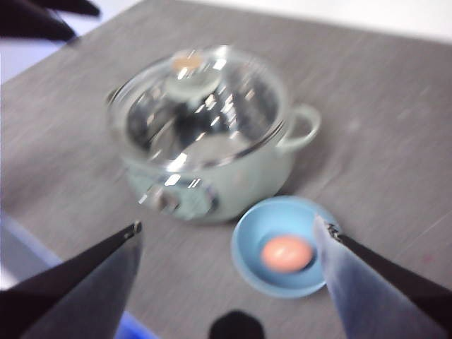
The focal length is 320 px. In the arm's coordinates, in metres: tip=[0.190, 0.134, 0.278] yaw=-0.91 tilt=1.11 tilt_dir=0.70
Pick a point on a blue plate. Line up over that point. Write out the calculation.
Blue plate: pixel (278, 215)
Going straight down, the gripper lands: below the image
Gap right in the image ≈ 0.043 m
Gap up in the image ≈ 0.160 m
Image right, in the arm's axes = (cos(yaw), sin(yaw)) = (cos(-0.91), sin(-0.91)) = (0.614, -0.790)
Image up, in the arm's axes = (-sin(yaw), cos(yaw)) = (0.790, 0.614)
Move = gap right × image right + gap up × image up = 0.043 × (0.614, -0.790) + 0.160 × (0.790, 0.614) = (0.153, 0.064) m
Goal = tip + move = (0.190, 0.134) + (0.153, 0.064) = (0.343, 0.198) m
Length of the move = √(0.153² + 0.064²) = 0.166 m
Already lined up (within 0.02 m)? 0.166 ≥ 0.02, so no
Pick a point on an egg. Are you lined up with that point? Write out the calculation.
Egg: pixel (287, 253)
Going straight down, the gripper lands: below the image
Gap right in the image ≈ 0.049 m
Gap up in the image ≈ 0.107 m
Image right, in the arm's axes = (cos(yaw), sin(yaw)) = (cos(-0.91), sin(-0.91)) = (0.614, -0.790)
Image up, in the arm's axes = (-sin(yaw), cos(yaw)) = (0.790, 0.614)
Move = gap right × image right + gap up × image up = 0.049 × (0.614, -0.790) + 0.107 × (0.790, 0.614) = (0.115, 0.027) m
Goal = tip + move = (0.190, 0.134) + (0.115, 0.027) = (0.305, 0.161) m
Length of the move = √(0.115² + 0.027²) = 0.118 m
Lined up (within 0.02 m)? 0.118 ≥ 0.02, so no
